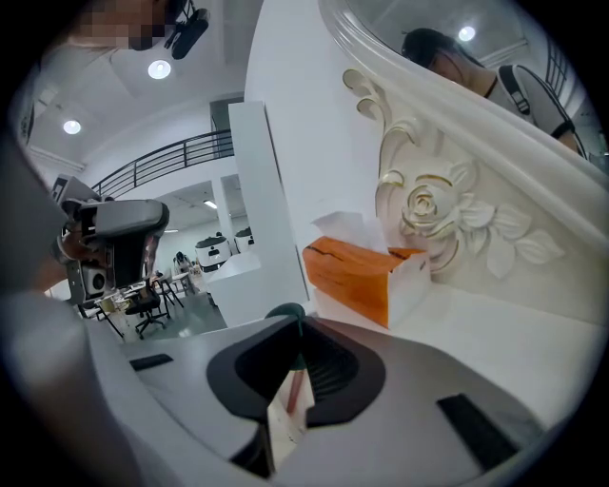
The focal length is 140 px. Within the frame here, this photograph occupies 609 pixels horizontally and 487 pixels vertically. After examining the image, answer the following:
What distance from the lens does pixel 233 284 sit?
829mm

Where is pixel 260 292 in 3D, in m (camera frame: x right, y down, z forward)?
(-0.287, 0.325, 0.874)

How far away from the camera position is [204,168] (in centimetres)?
256.0

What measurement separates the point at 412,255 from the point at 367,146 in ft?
0.586

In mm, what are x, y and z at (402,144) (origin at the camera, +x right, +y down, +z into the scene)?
(113, -114, 129)

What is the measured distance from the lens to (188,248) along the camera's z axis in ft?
13.074

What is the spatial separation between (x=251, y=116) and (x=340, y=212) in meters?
1.071

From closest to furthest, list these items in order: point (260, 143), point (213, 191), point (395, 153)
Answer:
point (395, 153), point (260, 143), point (213, 191)

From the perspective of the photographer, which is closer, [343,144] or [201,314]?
[343,144]

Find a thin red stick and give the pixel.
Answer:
(295, 384)

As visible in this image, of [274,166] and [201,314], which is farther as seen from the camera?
[201,314]

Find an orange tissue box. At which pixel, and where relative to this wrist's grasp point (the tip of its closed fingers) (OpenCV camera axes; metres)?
[361, 272], offset (0.058, -0.025, 0.017)

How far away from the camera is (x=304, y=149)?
0.412m

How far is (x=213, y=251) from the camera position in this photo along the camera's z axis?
6.352ft

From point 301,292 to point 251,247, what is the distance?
1582mm

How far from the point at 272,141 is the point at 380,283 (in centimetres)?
100.0

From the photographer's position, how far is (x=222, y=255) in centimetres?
202.1

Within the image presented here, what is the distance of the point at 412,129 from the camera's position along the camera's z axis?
0.108 m

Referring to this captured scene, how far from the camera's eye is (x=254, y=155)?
784mm
